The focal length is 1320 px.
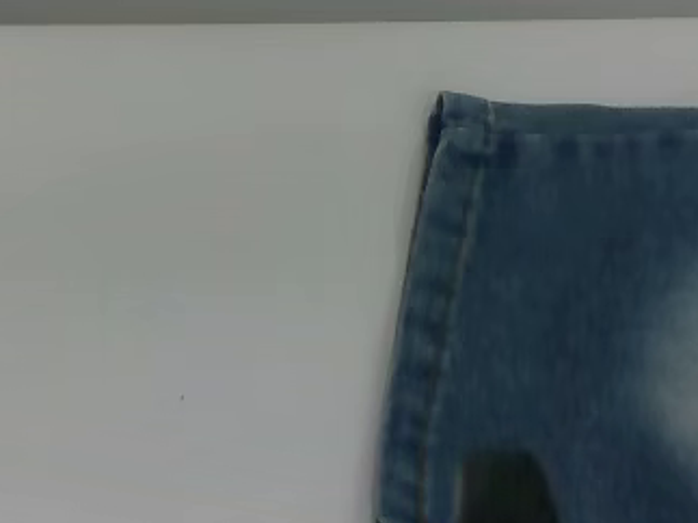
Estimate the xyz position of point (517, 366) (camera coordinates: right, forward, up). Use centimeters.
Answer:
(5.7, 45.1, -3.6)

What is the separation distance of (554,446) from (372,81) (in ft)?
0.523

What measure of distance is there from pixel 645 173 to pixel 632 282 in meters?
0.046

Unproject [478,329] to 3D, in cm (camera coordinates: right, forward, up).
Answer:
(4.5, 45.8, -2.4)

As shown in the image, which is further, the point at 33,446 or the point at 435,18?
the point at 435,18

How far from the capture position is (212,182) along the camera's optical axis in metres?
0.483

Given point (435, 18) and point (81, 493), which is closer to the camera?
point (81, 493)

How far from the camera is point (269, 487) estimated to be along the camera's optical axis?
43.0 centimetres

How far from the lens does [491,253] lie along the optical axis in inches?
18.55

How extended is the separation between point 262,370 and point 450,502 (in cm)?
7.8

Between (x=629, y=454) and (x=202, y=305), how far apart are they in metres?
0.153

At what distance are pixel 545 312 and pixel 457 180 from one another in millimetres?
60

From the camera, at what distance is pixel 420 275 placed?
0.467m

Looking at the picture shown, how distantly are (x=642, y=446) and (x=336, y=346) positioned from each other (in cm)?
10.7

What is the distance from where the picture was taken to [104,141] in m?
0.489

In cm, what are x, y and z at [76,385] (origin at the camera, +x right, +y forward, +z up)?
(-9.1, 44.3, -4.2)

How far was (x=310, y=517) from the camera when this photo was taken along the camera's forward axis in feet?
1.398

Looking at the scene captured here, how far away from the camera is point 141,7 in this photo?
1.950 ft

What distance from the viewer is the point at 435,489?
1.403ft

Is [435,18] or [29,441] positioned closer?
[29,441]

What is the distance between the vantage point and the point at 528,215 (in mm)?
479
